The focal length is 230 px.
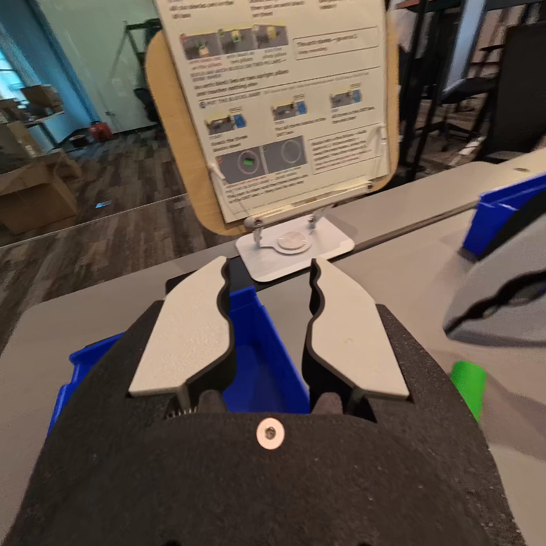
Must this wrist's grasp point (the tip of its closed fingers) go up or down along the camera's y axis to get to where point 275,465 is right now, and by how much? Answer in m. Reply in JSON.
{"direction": "down", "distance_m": 0.045}

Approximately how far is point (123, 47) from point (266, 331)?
23.009 ft

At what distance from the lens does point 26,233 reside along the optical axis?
94.32 inches

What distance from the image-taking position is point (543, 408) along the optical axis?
249 millimetres

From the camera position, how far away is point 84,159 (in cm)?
441.4

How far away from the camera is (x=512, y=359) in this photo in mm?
287

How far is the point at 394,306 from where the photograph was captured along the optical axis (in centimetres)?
36.4

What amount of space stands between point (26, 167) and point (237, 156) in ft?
11.762

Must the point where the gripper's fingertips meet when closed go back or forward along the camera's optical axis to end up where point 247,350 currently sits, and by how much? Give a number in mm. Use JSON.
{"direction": "forward", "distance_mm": 190}

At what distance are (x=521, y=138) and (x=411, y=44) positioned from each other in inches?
36.44

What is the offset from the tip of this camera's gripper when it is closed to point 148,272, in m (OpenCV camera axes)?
(-0.266, 0.006, 0.349)

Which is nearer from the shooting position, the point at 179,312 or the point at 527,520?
the point at 179,312

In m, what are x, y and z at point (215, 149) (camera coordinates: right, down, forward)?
(-0.073, -0.159, 0.294)

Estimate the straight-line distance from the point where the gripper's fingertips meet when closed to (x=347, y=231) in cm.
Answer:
42.2

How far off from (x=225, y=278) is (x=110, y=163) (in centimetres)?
514.0

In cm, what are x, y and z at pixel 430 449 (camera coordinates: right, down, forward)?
(3.5, 3.9, 5.1)

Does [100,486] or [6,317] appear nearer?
[100,486]

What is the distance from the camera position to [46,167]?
2.558 m

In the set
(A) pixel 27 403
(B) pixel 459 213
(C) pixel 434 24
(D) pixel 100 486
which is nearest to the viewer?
(D) pixel 100 486

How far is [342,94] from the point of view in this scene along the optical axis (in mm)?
321

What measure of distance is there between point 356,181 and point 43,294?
2.188 m

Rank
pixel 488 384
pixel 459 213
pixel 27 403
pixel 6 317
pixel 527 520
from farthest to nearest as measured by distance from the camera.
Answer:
pixel 6 317 > pixel 459 213 > pixel 27 403 > pixel 488 384 > pixel 527 520

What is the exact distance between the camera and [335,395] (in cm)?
6.0

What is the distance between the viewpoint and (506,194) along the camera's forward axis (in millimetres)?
399

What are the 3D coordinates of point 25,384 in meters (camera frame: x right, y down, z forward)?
(-0.365, 0.164, 0.338)

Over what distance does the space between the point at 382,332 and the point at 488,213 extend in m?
0.444

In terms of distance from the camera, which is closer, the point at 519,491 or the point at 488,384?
the point at 519,491
